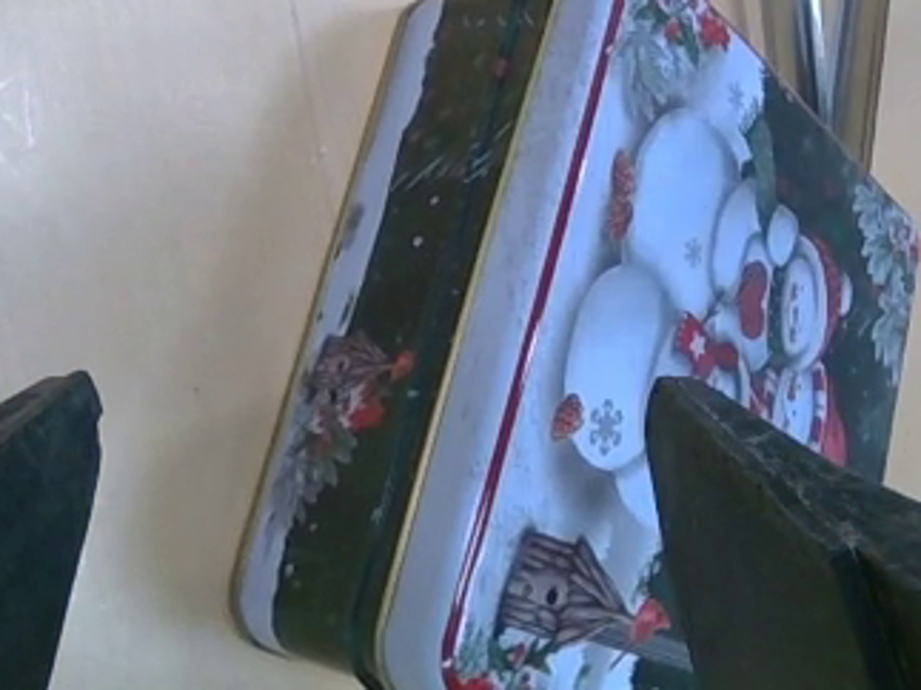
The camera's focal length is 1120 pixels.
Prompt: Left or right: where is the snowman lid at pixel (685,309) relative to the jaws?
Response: right

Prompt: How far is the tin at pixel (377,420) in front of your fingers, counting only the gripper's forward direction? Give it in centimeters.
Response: roughly 4.1 centimeters

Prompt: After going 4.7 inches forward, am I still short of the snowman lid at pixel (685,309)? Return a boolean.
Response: false

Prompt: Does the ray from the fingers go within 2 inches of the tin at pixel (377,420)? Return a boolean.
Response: false

